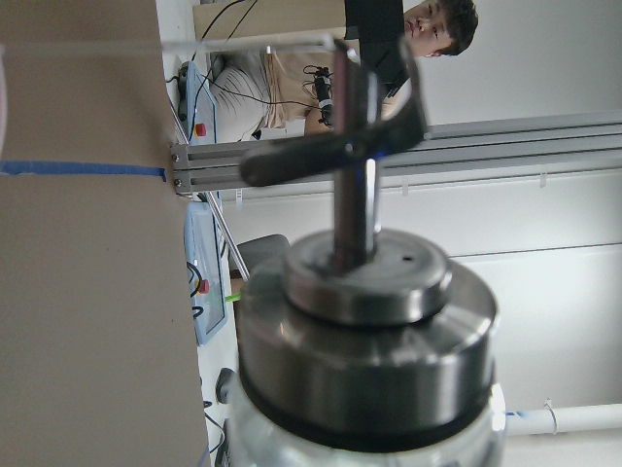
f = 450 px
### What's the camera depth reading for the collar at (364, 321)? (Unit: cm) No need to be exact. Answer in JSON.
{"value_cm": 15}

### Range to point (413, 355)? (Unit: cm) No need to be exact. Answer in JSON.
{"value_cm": 15}

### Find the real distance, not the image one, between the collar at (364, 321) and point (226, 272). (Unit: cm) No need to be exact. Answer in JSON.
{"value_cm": 114}

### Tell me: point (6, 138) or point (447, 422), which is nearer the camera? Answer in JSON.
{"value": "point (447, 422)"}

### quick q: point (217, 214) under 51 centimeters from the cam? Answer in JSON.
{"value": false}

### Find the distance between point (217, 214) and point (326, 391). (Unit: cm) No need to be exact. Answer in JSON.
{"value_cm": 91}

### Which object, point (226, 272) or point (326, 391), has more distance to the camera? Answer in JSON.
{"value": "point (226, 272)"}

